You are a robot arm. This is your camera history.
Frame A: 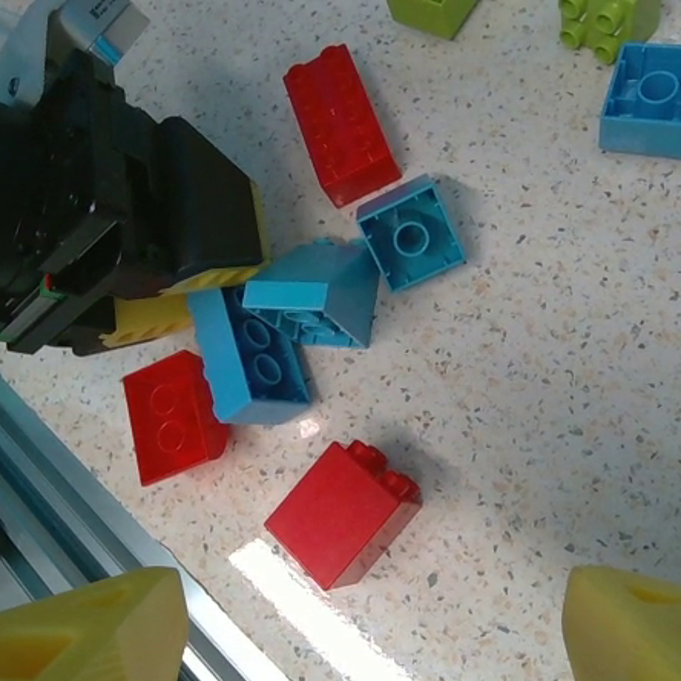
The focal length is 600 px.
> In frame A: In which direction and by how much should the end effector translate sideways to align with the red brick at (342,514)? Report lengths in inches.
For the red brick at (342,514): 0.3 inches to the left.
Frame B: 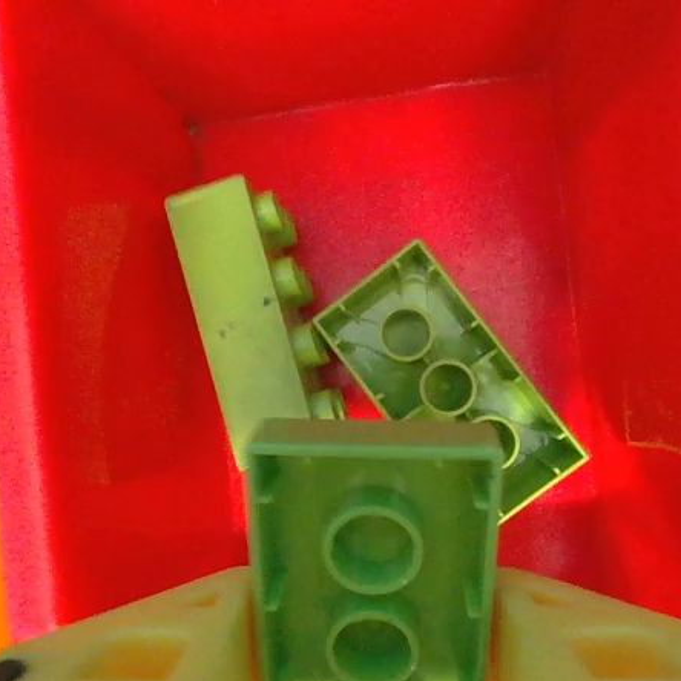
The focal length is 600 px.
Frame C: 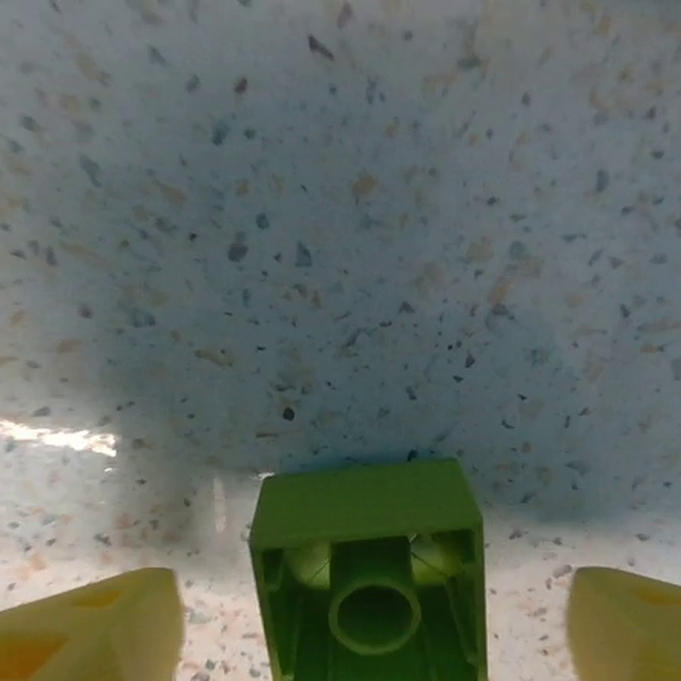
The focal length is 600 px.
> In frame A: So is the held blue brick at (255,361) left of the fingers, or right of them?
Going by the photo, left.
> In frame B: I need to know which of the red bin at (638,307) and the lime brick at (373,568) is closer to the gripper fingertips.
Go with the lime brick.
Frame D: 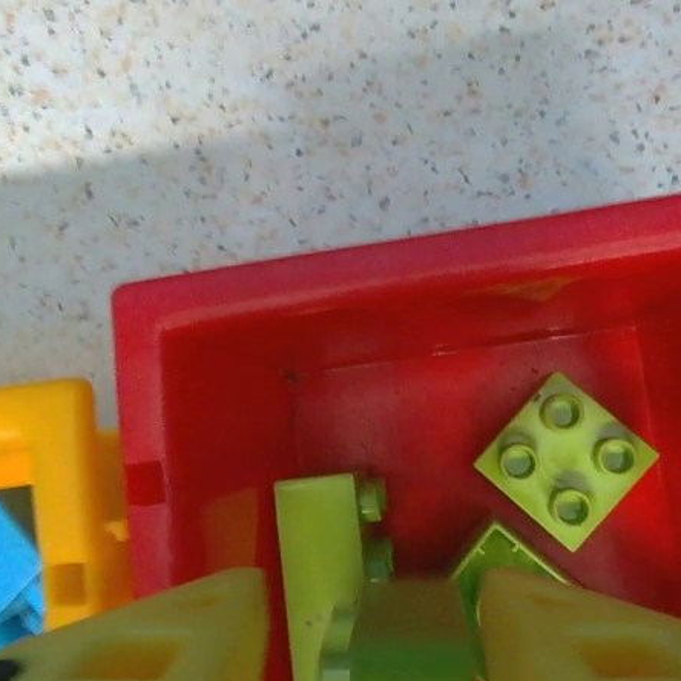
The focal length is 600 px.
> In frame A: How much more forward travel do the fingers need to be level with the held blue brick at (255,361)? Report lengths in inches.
Roughly 5.4 inches ahead of the tips.
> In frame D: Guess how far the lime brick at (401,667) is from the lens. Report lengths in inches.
It's roughly 3.2 inches from the lens.
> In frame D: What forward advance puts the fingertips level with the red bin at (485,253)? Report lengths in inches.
Close to 1.1 inches.
